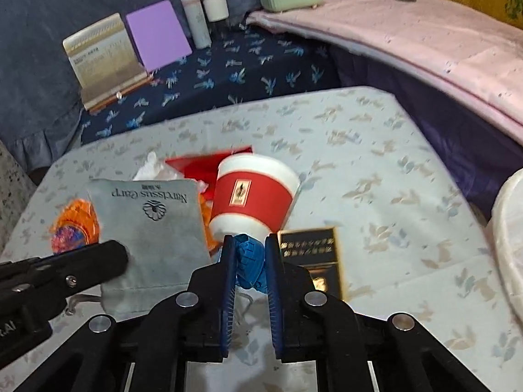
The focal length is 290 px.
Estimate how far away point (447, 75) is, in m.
0.36
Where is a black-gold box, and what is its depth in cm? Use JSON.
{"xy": [309, 248], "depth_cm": 23.5}
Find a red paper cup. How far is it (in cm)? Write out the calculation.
Pixel: (255, 190)
Opposite edges: (214, 193), (291, 205)
Size in the image = sqrt((291 - 214)^2 + (205 - 193)^2) = 78 px
Actual size ≈ 7.2 cm
Distance from the camera = focal length * actual size / size in the image = 290 * 7.2 / 78 = 26.8 cm
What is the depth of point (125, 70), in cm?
77.5
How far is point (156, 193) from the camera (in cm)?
16.4
